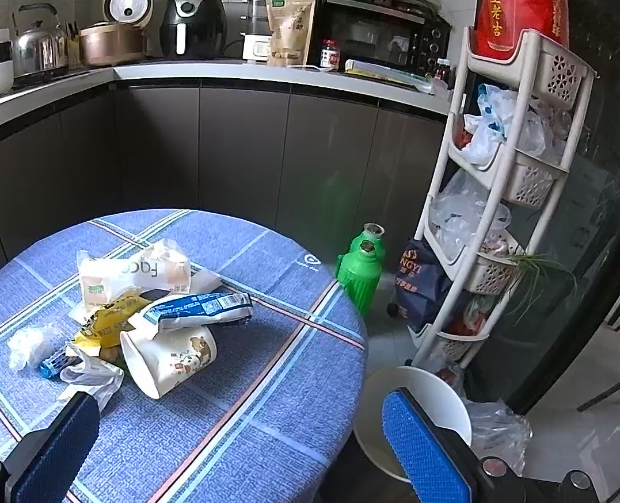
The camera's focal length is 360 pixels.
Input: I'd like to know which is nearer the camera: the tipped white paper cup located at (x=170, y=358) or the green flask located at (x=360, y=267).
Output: The tipped white paper cup, I think.
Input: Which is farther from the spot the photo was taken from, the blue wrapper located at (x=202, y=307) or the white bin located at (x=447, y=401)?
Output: The white bin, by depth.
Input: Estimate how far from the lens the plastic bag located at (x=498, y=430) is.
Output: Around 30.8 inches.
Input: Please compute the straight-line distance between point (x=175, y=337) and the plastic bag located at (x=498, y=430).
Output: The distance is about 35.5 inches.
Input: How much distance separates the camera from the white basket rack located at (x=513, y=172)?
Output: Close to 28.8 inches.
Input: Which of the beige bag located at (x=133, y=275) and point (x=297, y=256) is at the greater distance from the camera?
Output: Point (x=297, y=256) sits farther back.
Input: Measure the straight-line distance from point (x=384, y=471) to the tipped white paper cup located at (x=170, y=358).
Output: Straight line: 11.7 inches.
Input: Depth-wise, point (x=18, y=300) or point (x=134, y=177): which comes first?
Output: Point (x=18, y=300) is closer to the camera.
